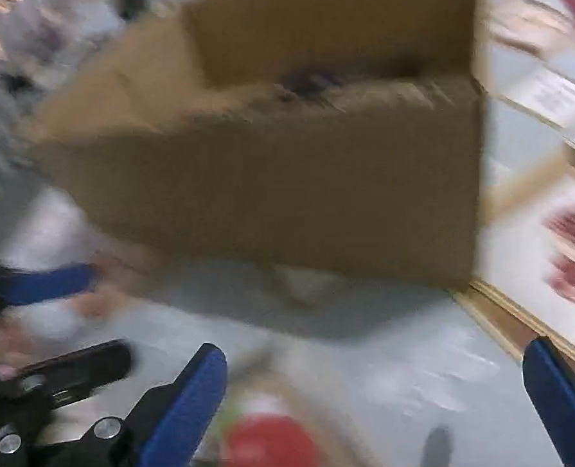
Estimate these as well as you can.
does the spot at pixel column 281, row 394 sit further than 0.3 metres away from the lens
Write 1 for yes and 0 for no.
0
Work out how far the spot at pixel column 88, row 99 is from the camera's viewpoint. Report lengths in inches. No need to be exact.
11 inches
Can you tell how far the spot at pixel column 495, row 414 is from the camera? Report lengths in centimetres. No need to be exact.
14 centimetres
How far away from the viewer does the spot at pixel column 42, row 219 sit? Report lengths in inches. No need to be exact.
16 inches
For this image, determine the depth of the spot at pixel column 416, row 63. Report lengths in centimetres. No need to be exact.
31 centimetres
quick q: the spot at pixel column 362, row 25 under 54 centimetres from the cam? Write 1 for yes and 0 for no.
1
